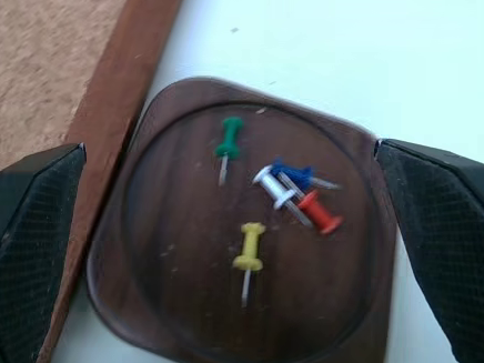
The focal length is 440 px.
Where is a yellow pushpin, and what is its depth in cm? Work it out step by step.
Pixel: (245, 261)
Edges: (245, 305), (250, 223)
Span in the image = √((250 − 245)² + (305 − 223)²) = 82 px
Physical span ≈ 2.3 cm
Depth = focal length × physical span ÷ span in the image = 440 × 2.3 ÷ 82 = 12.3 cm
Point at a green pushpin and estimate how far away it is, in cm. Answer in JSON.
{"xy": [227, 150], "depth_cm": 14.4}
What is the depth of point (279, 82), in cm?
16.8
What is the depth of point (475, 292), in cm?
6.9
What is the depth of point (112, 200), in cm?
13.0
